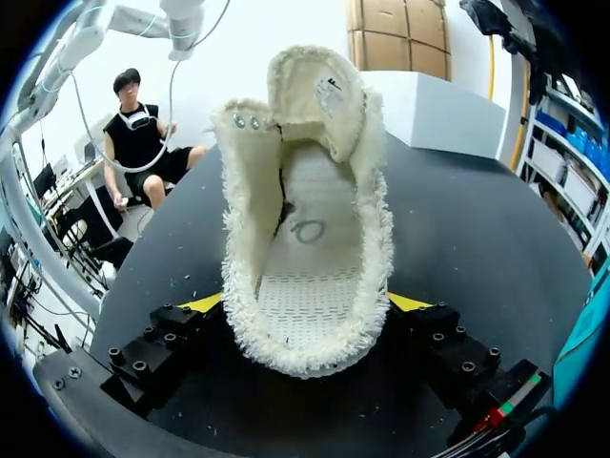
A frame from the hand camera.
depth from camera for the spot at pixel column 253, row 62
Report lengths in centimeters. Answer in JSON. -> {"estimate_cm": 103.1}
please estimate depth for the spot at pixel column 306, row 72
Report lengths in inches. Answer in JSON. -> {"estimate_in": 4.6}
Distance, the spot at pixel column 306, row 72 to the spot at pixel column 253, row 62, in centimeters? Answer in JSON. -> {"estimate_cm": 143.4}
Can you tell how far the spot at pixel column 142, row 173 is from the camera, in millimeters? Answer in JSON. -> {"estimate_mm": 908}
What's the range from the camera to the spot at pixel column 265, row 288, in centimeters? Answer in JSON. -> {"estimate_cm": 10.4}
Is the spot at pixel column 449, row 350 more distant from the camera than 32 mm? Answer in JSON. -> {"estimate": true}
